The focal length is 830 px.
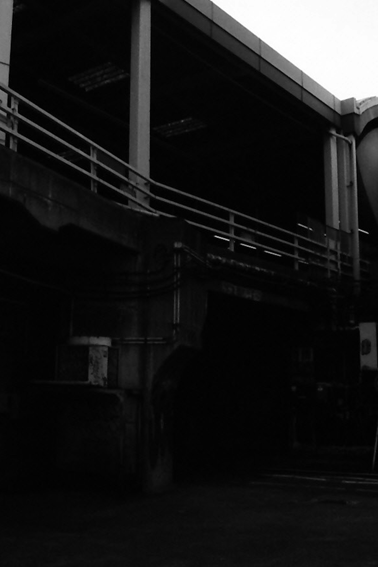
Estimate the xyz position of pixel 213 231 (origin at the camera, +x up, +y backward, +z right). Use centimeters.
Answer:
(111, -1754, 51)

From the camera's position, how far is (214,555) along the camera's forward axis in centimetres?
998

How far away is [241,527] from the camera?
11936 millimetres

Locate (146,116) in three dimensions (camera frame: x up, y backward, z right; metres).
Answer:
(3.63, -17.79, -0.92)

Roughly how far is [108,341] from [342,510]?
4.76 metres

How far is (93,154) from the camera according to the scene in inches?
588

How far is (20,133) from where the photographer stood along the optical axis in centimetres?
1993

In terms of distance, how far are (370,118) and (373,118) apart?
0.27m

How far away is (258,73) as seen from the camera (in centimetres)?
2231

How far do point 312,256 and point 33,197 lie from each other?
15.6m

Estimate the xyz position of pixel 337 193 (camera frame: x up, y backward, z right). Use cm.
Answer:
(286, -2631, 467)

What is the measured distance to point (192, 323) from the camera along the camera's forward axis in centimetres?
1535

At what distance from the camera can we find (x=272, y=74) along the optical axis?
74.8 feet

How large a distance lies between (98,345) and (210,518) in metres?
3.74

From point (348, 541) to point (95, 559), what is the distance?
324 centimetres

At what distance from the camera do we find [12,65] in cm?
2124

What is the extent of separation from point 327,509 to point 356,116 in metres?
16.0

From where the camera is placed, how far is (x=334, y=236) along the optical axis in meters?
25.5
